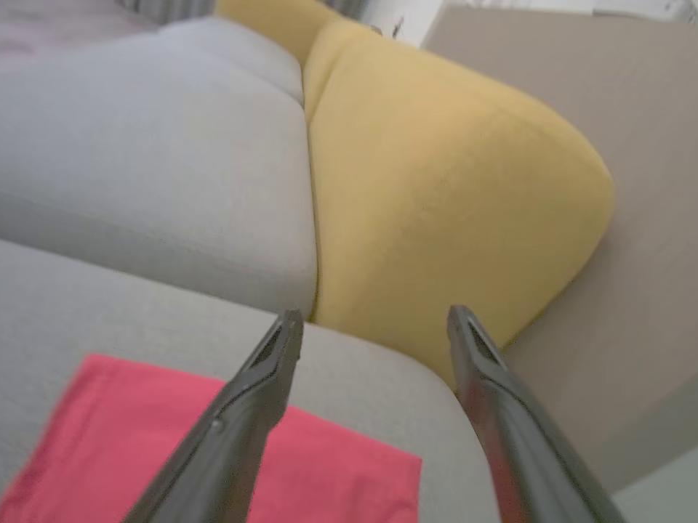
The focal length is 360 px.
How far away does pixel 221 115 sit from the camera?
0.775m

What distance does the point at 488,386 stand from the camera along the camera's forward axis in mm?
74

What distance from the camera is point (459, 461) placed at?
34.0 cm

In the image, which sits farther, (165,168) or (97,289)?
(165,168)

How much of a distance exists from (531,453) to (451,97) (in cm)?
43.5

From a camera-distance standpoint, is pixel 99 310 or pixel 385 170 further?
pixel 385 170

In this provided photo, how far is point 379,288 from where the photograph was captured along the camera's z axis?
1.567 ft

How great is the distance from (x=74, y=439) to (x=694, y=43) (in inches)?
31.72

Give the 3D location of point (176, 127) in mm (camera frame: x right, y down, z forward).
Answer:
(-287, -222, 629)

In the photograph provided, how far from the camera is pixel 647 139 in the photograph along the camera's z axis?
50.7cm

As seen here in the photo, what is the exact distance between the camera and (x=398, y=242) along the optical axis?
0.446 m

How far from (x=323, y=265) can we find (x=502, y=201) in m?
0.274

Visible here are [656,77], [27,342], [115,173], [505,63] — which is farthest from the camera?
[505,63]

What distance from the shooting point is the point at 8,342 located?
23.2 centimetres

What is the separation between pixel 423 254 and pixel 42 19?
7.361ft

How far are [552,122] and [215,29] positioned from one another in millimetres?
1551

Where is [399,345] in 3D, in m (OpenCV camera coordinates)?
(0.075, 0.124, 0.519)

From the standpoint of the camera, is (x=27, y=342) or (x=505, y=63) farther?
(x=505, y=63)

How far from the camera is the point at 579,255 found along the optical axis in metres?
0.486

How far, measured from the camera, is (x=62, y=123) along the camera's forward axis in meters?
0.487

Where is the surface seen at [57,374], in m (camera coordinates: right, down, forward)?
(-0.186, 0.072, 0.229)

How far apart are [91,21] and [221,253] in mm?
2308

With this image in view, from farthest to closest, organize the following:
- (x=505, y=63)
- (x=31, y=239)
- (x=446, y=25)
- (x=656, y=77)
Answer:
(x=446, y=25) → (x=505, y=63) → (x=656, y=77) → (x=31, y=239)
